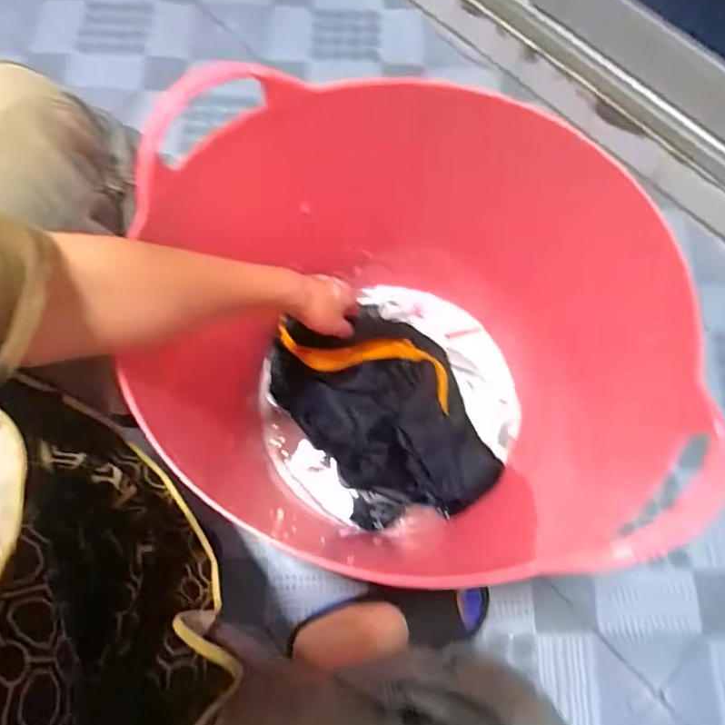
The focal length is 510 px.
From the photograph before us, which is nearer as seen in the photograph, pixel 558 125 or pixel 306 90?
pixel 306 90

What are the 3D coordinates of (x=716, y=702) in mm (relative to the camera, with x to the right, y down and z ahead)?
(411, 396, 583)

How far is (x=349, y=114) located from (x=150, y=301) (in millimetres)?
270

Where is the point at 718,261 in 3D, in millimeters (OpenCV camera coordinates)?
(552, -157, 794)

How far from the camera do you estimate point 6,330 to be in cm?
28.9

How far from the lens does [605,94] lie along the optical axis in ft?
2.642

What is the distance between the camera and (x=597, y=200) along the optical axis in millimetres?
567

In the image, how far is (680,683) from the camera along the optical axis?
596 mm

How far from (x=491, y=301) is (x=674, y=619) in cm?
45.9

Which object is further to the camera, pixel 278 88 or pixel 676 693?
pixel 676 693

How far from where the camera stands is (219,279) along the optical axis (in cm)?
41.3

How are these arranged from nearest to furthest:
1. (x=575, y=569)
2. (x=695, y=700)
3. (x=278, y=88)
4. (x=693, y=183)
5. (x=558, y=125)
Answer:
(x=575, y=569)
(x=278, y=88)
(x=558, y=125)
(x=695, y=700)
(x=693, y=183)

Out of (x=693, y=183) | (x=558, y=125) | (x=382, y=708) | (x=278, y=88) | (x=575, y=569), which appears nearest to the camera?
(x=382, y=708)

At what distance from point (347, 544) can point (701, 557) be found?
0.440m

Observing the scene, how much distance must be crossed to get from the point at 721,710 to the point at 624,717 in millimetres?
109

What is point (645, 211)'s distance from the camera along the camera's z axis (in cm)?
54.4

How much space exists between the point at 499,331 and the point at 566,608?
37.2 cm

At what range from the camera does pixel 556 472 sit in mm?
678

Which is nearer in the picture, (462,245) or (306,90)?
(306,90)

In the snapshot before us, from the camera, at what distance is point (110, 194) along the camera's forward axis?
0.395 meters

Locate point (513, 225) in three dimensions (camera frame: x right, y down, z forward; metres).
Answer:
(0.187, -0.168, 0.634)

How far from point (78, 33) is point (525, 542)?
1118 millimetres

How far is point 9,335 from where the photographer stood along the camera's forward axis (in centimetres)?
29.0
